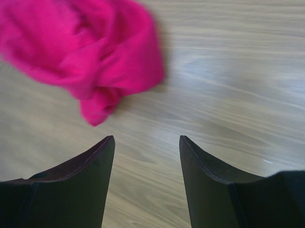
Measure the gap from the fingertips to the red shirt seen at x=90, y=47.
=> 13.1 cm
